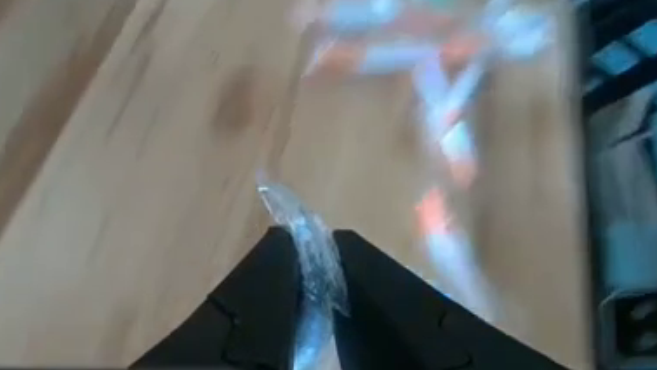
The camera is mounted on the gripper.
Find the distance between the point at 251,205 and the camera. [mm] 257 mm
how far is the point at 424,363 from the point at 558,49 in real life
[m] 0.47 m
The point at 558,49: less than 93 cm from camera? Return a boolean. True
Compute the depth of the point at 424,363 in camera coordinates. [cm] 6 cm
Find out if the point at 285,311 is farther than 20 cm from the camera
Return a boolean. False
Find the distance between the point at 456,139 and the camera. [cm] 36 cm
